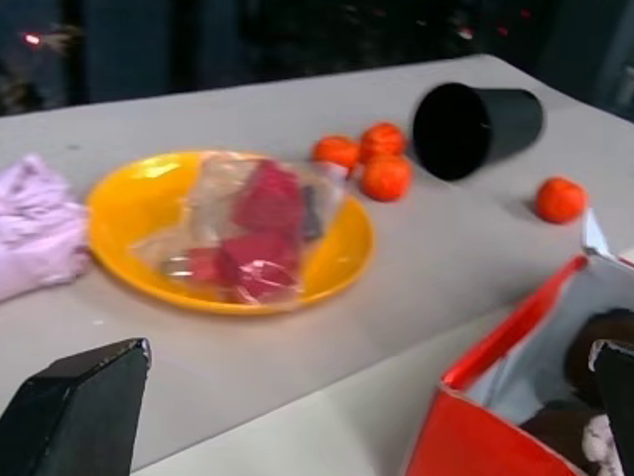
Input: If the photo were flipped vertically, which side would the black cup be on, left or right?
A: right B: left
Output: A
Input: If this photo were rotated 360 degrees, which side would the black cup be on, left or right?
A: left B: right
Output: B
